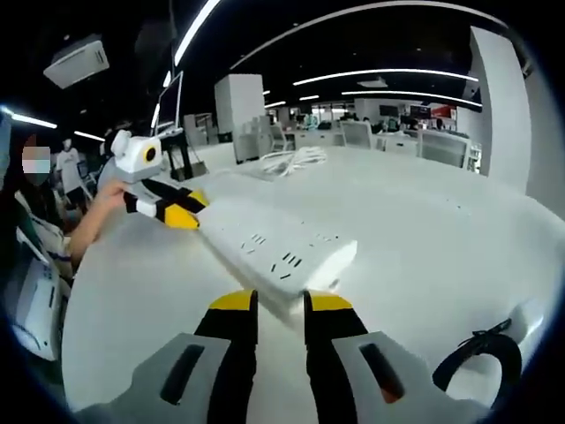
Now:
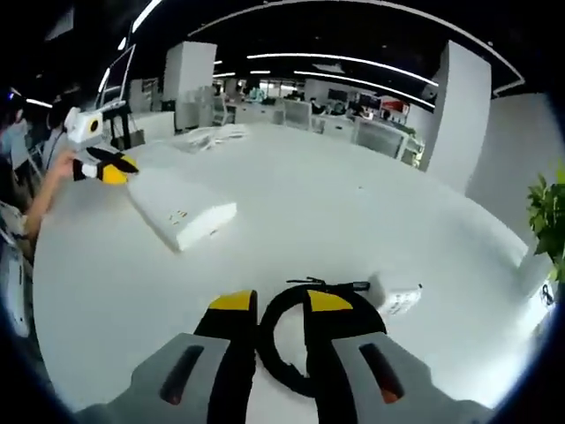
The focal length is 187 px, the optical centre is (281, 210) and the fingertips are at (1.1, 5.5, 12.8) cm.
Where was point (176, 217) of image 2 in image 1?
[284, 268]
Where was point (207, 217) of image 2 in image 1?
[328, 265]
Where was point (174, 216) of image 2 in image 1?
[279, 266]
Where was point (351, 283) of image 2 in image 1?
[499, 324]
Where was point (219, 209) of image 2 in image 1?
[340, 253]
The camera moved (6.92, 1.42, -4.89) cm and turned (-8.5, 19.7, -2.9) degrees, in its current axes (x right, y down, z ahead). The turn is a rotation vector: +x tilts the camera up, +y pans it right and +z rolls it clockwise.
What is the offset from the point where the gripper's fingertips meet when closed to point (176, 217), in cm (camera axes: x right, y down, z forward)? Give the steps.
In image 1: (284, 268)
Lens distortion: too large to triangulate
Estimated depth ≈ 21.8 cm
Right of the camera ≈ -13.9 cm
Down from the camera ≈ 0.9 cm
From the fingertips = (right, down, depth) - fingertips = (-13.9, 0.9, 21.8) - (1.1, 5.5, 12.8) = (-15.0, -4.6, 9.0) cm
Between the fingers? no
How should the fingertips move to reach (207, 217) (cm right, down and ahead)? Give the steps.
In image 1: (328, 265)
Lens distortion: too large to triangulate
Estimated depth ≈ 22.5 cm
Right of the camera ≈ -9.5 cm
Down from the camera ≈ 0.9 cm
From the fingertips = (right, down, depth) - fingertips = (-9.5, 0.9, 22.5) - (1.1, 5.5, 12.8) = (-10.6, -4.6, 9.7) cm
Between the fingers? no
